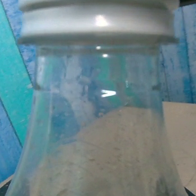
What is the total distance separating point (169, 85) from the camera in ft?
2.477

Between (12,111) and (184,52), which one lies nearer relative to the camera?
(12,111)

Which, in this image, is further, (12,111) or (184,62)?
(184,62)

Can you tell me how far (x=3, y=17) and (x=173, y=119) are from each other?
502 mm

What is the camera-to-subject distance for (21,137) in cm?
56.5

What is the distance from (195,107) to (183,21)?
24.8 centimetres

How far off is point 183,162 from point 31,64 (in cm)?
43.6

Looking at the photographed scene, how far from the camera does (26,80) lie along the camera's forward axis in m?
0.574

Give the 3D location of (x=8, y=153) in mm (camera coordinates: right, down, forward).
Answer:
(-227, 141, 542)

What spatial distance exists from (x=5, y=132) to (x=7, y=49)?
8.09 inches

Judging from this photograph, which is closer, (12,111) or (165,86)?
(12,111)

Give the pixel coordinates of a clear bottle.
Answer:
(100,161)

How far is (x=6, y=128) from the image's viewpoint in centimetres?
53.8

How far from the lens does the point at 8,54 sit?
539 mm

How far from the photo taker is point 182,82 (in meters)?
0.719

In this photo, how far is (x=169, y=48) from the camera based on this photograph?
70.2 cm

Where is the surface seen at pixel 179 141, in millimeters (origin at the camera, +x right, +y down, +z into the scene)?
(183, 99, 497)

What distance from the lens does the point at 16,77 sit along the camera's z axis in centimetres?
55.3
